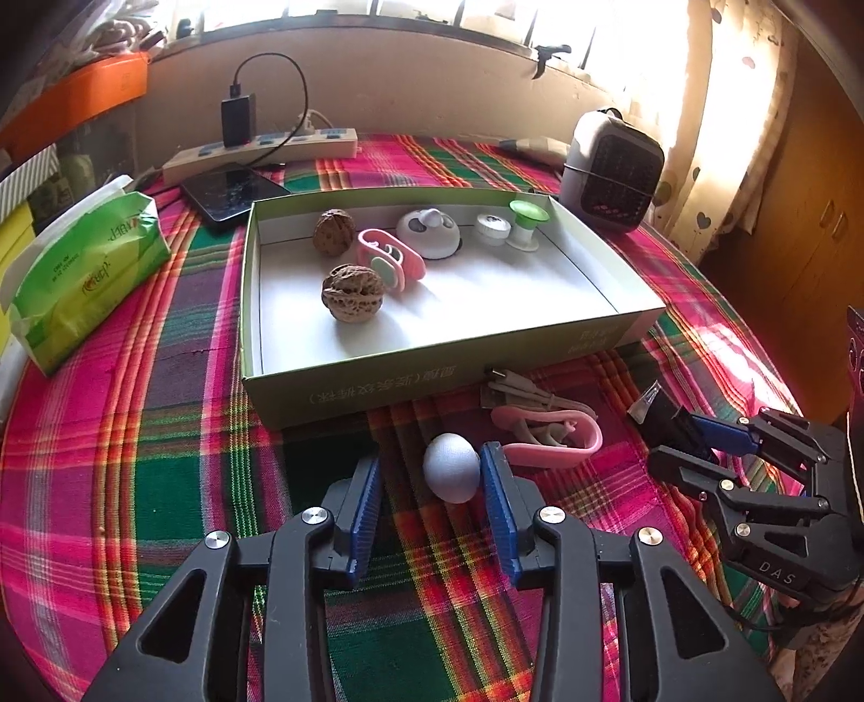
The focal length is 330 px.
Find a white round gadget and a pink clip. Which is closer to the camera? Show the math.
White round gadget: pixel (451, 464), depth: about 11.0 cm
Pink clip: pixel (577, 427), depth: about 13.8 cm
Comparison: 11.0 < 13.8
Answer: white round gadget
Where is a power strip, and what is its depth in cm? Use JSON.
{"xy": [328, 142], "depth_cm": 30.9}
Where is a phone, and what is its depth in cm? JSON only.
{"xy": [223, 196], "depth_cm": 22.5}
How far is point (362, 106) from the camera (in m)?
0.404
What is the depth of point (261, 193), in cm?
23.3
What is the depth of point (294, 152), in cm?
30.3
